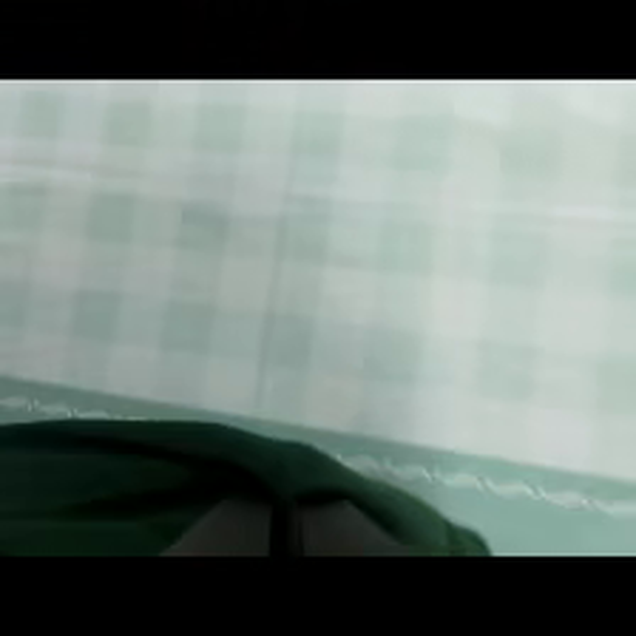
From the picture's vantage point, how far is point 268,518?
0.16 metres

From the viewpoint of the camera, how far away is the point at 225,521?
148 millimetres

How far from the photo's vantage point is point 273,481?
0.593 feet

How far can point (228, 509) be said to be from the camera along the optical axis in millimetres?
155

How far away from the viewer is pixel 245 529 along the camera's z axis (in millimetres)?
143

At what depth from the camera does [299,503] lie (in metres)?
0.17

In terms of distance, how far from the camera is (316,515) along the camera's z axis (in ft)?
0.50

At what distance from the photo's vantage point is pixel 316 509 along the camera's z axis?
0.512ft
